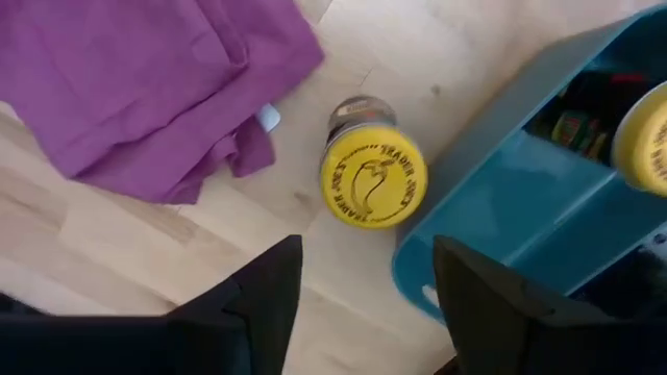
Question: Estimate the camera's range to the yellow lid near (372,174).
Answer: Depth: 15.0 centimeters.

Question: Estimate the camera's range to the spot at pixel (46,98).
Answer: Depth: 21.7 centimeters.

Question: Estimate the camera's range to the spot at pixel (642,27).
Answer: Depth: 16.7 centimeters.

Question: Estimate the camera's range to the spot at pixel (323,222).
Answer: Depth: 28.4 centimeters.

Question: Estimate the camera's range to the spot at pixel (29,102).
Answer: Depth: 21.7 centimeters.

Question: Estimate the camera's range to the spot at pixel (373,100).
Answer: Depth: 23.1 centimeters.

